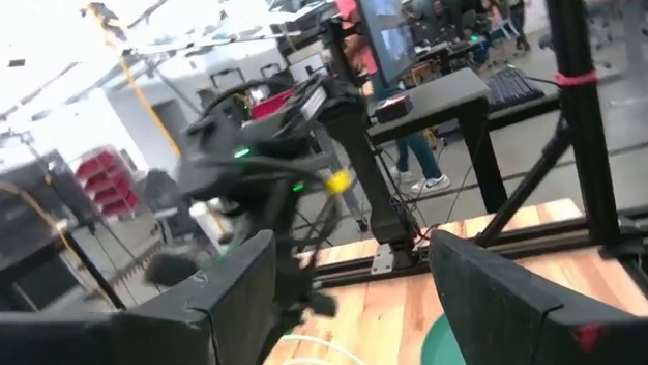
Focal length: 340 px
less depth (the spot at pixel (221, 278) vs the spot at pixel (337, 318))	The spot at pixel (221, 278).
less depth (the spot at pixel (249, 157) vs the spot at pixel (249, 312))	The spot at pixel (249, 312).
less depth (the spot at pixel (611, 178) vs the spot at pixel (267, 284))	The spot at pixel (267, 284).
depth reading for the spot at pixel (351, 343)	63 centimeters.
